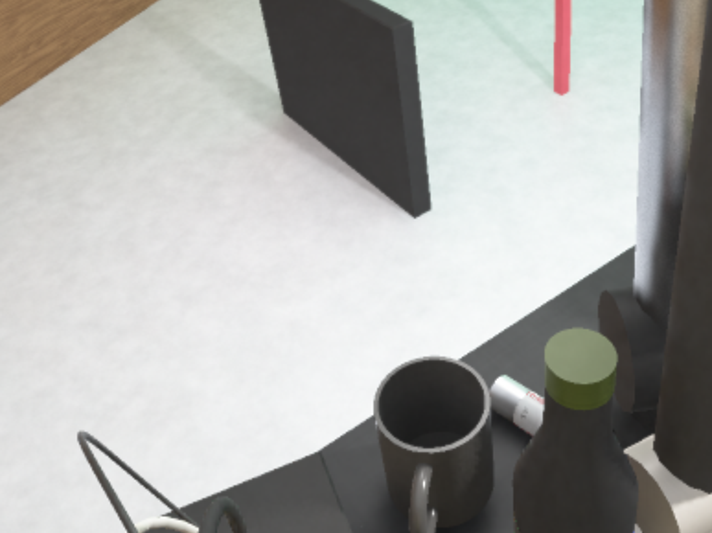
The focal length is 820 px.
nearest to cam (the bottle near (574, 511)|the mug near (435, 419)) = bottle
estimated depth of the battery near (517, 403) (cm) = 58
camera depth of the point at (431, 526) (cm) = 53
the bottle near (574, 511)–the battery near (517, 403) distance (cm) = 21
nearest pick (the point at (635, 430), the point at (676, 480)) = point at (676, 480)
